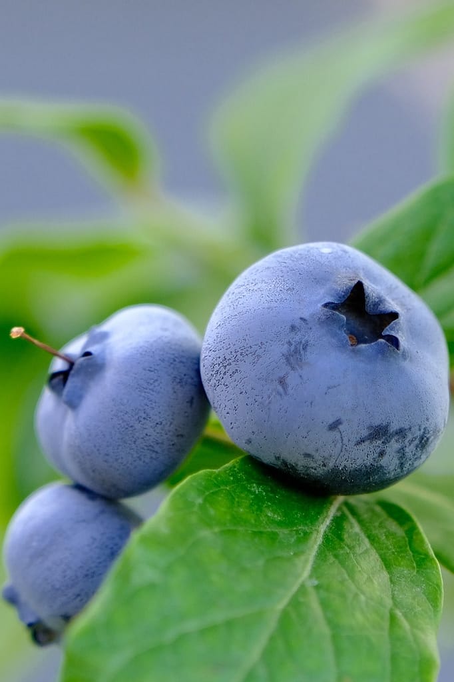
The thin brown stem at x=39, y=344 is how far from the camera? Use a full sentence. The camera sees the thin brown stem at x=39, y=344 at a depth of 8 centimetres.
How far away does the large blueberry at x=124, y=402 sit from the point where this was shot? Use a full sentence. The z-distance from the camera to the large blueberry at x=124, y=402 is 8 centimetres.
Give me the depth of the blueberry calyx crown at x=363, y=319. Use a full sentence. The estimated depth of the blueberry calyx crown at x=363, y=319 from the camera is 8 centimetres.
